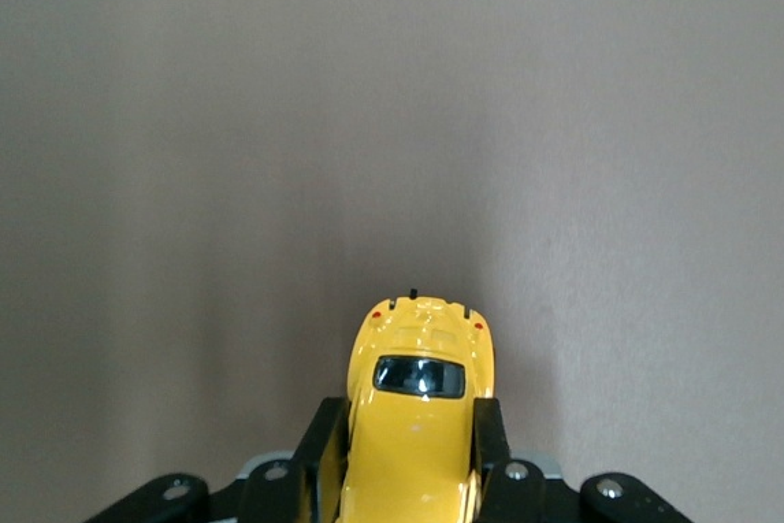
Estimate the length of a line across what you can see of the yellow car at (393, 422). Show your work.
Actual size ~ 3.3 cm
Edge pixels: (350, 417), (471, 431)
Apparent size = sqrt((471 - 350)**2 + (431 - 417)**2) = 122 px
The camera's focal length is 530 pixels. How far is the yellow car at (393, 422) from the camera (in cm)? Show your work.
Depth = focal length * actual size / apparent size = 530 * 3.3 / 122 = 14.3 cm
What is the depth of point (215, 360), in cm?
19.0
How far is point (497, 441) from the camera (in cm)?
13.2
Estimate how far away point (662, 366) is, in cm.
18.4
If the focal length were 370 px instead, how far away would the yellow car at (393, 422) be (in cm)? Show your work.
Depth = focal length * actual size / apparent size = 370 * 3.3 / 122 = 10.0 cm
